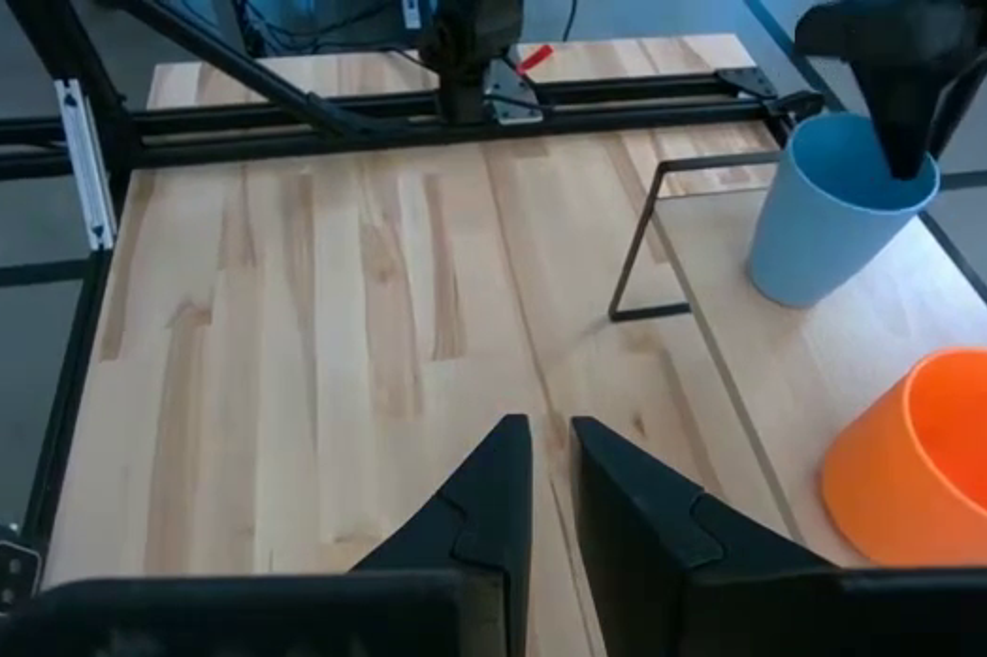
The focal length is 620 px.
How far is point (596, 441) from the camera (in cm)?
9.5
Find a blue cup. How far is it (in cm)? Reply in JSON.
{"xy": [837, 209], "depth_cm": 31.2}
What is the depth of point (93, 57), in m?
0.553
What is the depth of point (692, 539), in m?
0.065
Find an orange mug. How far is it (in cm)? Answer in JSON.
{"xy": [967, 469], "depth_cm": 30.5}
